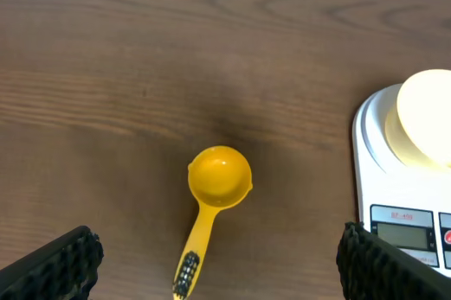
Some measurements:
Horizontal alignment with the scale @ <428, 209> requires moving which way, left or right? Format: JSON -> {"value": "right"}
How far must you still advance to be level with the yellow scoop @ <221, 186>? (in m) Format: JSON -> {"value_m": 0.189}
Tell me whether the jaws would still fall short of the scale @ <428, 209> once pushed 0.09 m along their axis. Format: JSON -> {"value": true}
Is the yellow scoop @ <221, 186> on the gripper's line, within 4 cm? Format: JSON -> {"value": false}
